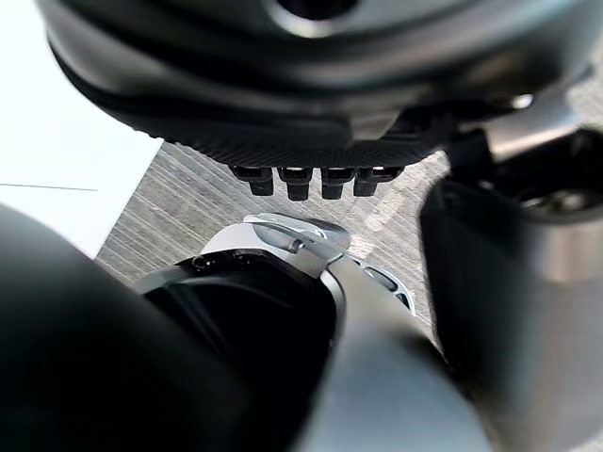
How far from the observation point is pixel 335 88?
45mm

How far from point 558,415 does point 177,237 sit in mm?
790

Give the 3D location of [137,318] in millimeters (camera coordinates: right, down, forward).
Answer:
(-59, 25, 92)

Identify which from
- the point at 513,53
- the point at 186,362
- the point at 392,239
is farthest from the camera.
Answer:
the point at 392,239

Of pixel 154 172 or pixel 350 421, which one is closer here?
pixel 350 421

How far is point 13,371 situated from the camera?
0.045 m

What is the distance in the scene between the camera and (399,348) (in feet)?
0.200

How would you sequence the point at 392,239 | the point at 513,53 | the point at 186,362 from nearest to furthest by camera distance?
the point at 513,53
the point at 186,362
the point at 392,239

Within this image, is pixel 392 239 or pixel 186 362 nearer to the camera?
pixel 186 362

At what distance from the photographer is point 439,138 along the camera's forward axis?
51 mm

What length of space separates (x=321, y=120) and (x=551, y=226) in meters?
0.039

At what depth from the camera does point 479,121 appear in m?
0.046

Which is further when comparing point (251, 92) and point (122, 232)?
point (122, 232)

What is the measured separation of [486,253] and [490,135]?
0.019 m

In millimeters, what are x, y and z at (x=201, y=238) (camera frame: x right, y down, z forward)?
(-297, -9, 721)

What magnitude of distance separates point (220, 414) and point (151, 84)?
0.064 meters

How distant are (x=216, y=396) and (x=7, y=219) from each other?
6.4 cm

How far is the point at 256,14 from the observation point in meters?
0.040

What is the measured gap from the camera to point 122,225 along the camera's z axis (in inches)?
28.87

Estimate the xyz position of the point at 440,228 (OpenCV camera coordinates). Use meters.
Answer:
(0.021, -0.002, 0.048)

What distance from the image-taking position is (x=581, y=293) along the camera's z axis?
0.040 m

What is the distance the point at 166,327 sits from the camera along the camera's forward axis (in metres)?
0.097

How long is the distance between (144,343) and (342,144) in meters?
0.084
